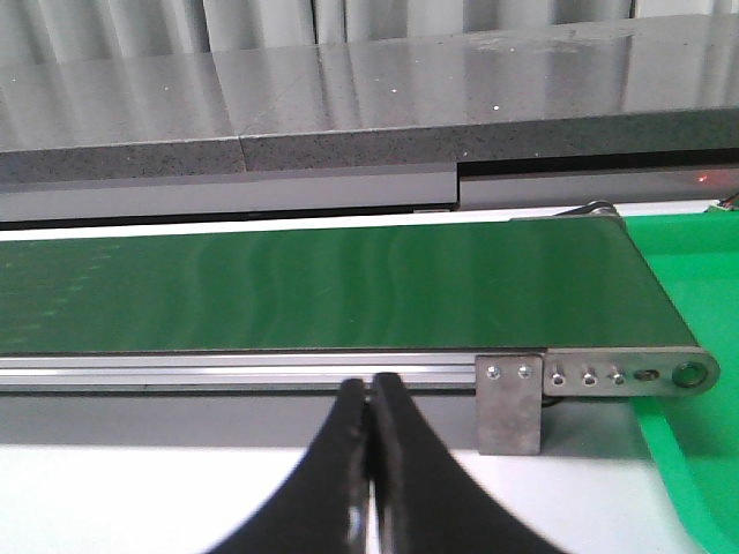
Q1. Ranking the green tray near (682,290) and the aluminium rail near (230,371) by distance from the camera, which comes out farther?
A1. The green tray

